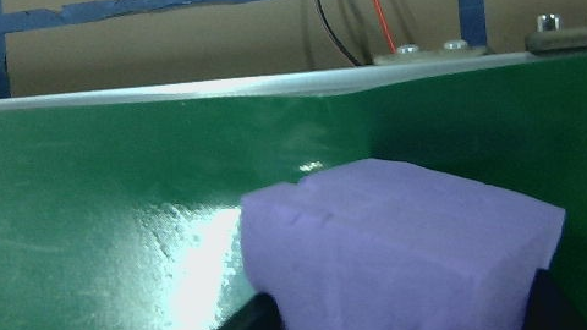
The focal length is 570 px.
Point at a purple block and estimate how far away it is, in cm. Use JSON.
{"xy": [395, 268], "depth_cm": 12.1}
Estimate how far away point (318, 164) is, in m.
0.169
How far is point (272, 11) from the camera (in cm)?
24.7
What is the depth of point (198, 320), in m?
0.184
